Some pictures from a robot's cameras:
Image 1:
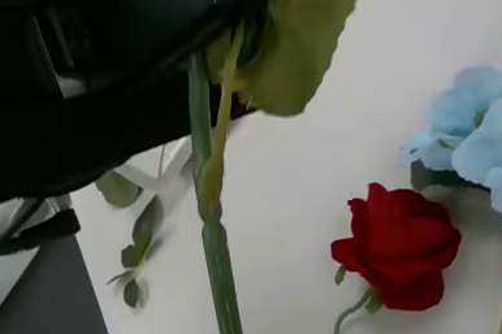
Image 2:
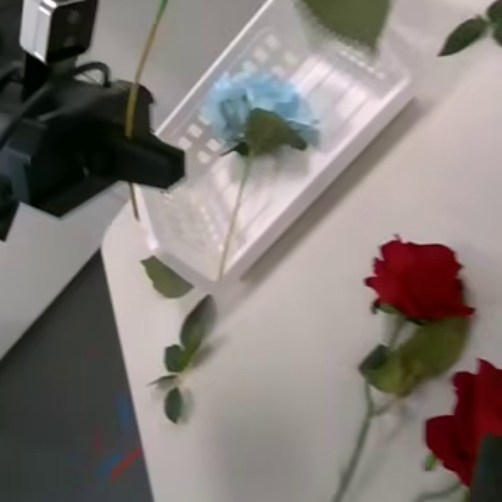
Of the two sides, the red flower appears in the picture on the right.
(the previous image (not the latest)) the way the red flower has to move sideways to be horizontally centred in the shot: left.
